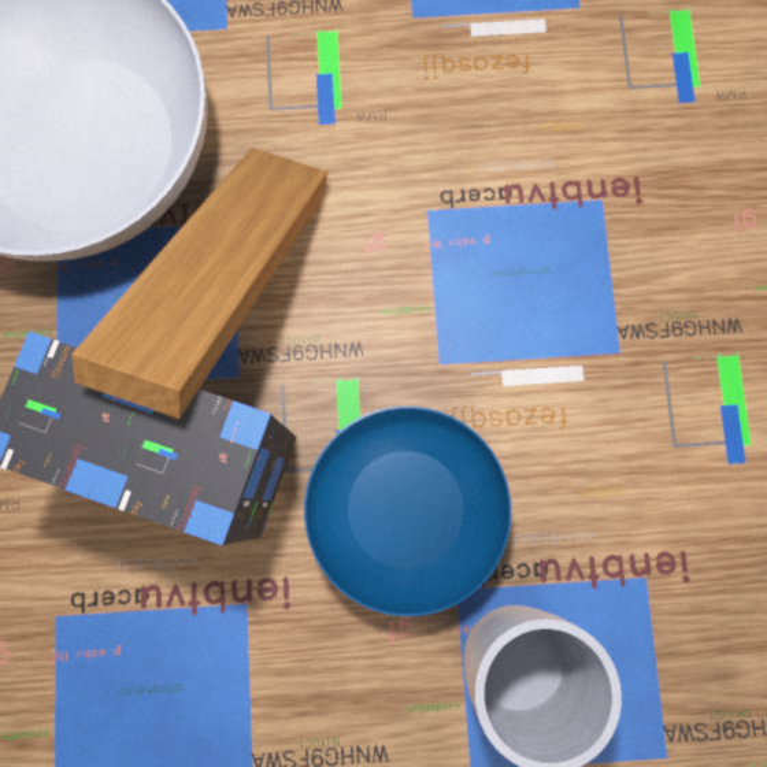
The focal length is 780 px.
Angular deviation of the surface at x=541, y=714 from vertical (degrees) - 4°
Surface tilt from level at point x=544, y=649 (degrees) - 0°
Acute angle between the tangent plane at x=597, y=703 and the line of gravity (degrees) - 1°
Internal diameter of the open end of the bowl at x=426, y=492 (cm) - 10 centimeters
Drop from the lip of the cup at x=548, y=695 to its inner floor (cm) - 7 centimeters
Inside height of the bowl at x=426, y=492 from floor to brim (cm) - 3 centimeters
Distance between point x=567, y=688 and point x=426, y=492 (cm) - 12 centimeters
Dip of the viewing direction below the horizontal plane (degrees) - 81°
